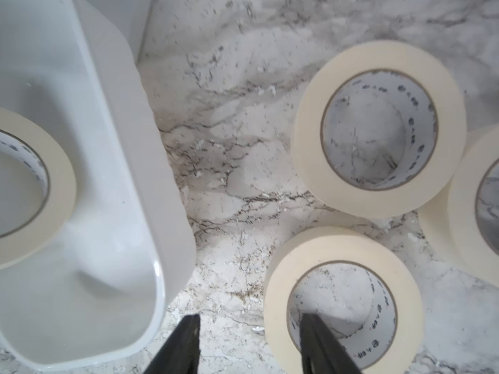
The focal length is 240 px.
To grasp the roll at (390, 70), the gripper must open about 12 centimetres.
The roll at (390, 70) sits 17 centimetres from the camera.
